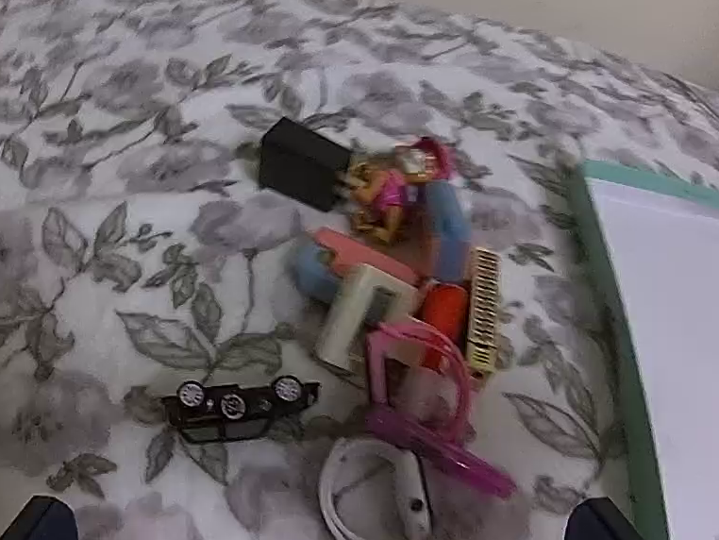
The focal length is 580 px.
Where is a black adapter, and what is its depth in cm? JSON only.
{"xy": [301, 163], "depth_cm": 32.8}
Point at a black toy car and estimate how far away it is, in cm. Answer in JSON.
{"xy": [240, 410], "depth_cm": 25.3}
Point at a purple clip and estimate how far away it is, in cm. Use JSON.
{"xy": [443, 457], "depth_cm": 25.4}
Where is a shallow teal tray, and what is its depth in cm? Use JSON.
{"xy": [622, 348], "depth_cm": 29.5}
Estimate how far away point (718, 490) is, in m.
0.27
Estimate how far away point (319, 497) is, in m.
0.26
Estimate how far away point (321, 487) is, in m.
0.25
